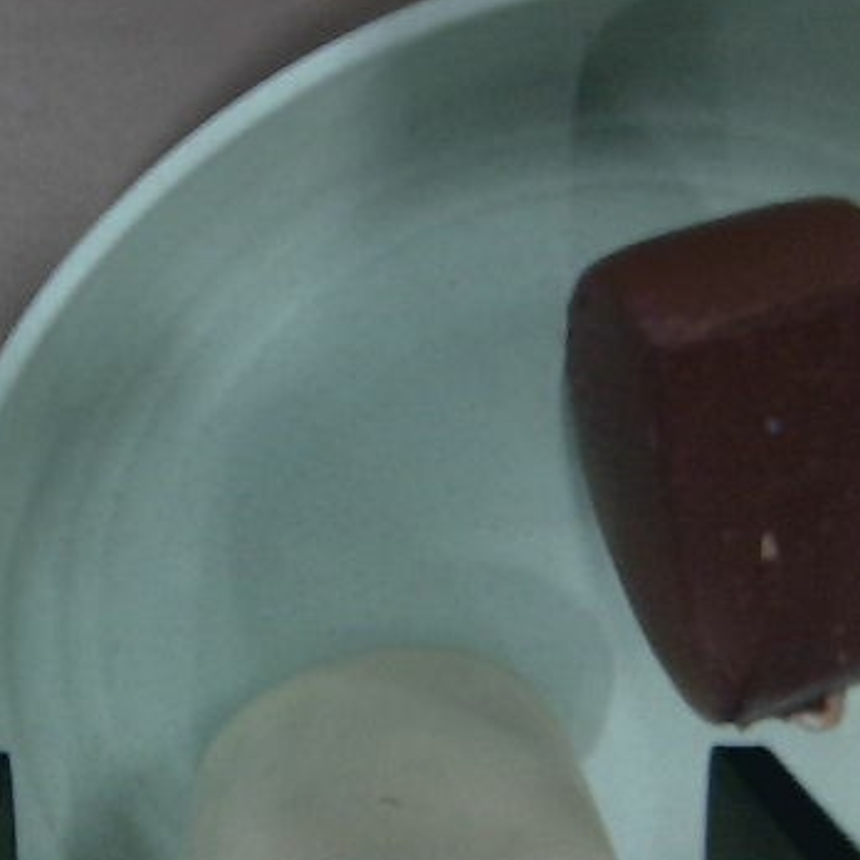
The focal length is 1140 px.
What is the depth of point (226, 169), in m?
0.14
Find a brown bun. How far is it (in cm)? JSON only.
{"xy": [764, 448], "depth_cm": 12.5}
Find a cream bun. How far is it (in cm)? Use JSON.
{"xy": [394, 809], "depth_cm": 14.5}
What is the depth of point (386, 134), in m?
0.15
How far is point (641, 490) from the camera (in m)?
0.13
